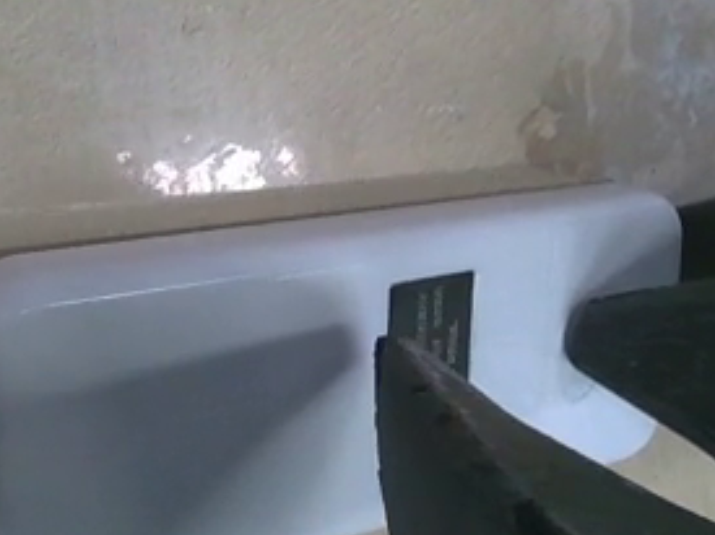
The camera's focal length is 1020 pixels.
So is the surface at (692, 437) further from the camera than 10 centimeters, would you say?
yes
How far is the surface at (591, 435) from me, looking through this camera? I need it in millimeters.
198 millimeters
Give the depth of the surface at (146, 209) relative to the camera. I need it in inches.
6.1 inches
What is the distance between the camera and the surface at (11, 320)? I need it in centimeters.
13.1 centimeters
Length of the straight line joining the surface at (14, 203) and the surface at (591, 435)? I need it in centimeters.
11.4 centimeters
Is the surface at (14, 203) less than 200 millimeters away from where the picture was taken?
yes
